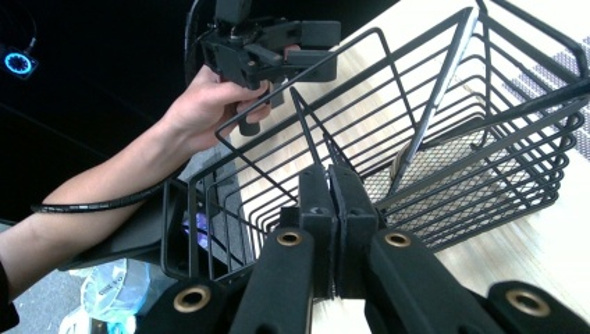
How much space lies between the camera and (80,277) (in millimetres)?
1334

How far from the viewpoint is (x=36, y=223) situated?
36.3 cm

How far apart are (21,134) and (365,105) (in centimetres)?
108.4

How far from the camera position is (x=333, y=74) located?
0.242 meters

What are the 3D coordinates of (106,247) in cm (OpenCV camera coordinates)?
(-24.0, 10.1, 38.4)

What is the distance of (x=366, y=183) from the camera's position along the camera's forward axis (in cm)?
28.9

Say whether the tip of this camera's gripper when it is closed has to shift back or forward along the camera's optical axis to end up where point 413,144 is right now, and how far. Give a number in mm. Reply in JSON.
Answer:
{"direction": "forward", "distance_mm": 80}

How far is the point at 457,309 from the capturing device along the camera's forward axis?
0.165 feet

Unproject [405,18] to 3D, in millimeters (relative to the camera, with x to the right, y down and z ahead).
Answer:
(134, -178, 359)

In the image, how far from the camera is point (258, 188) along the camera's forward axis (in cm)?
35.8

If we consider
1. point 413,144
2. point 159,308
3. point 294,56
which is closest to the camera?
point 159,308

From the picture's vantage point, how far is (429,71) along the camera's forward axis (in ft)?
1.004

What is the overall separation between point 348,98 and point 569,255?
0.235 m

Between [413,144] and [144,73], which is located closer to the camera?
[413,144]

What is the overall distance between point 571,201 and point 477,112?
0.095 m

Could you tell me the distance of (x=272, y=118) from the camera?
0.403m

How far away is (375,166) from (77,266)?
0.434 meters

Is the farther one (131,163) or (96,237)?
(96,237)

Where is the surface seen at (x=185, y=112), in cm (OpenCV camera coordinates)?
(-10.6, -5.5, 29.5)

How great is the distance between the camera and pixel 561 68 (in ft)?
0.388

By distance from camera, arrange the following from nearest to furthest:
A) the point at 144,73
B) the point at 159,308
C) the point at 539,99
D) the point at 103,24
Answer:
the point at 159,308 < the point at 539,99 < the point at 103,24 < the point at 144,73

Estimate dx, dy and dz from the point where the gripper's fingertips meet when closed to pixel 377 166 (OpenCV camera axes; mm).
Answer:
(71, -10, 175)

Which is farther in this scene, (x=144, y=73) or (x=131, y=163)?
(x=144, y=73)

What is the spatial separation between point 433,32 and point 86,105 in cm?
121.5

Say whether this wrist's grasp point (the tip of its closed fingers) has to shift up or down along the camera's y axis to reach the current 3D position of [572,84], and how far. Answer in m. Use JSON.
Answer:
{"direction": "up", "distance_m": 0.040}

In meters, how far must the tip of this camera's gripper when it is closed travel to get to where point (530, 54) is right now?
0.111

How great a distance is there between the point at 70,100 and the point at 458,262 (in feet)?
3.995
